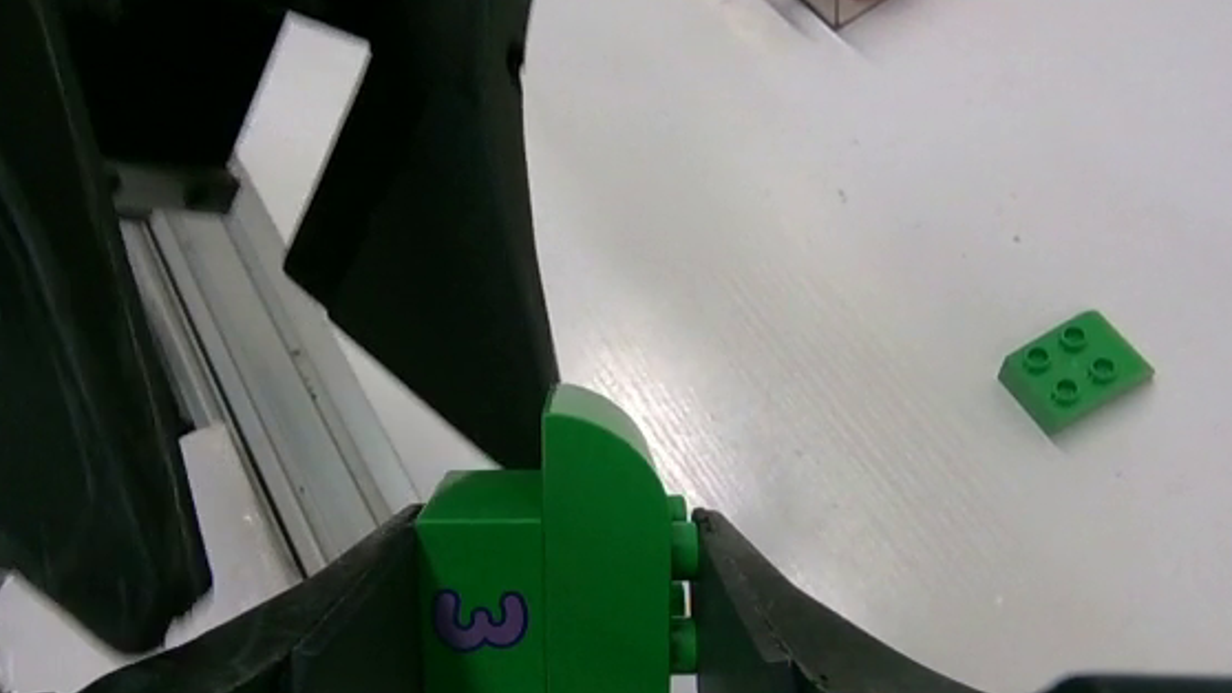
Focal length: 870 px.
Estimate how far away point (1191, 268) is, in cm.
34.8
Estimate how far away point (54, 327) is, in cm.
8.3
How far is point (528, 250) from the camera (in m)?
0.16
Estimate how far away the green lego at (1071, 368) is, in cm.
32.5
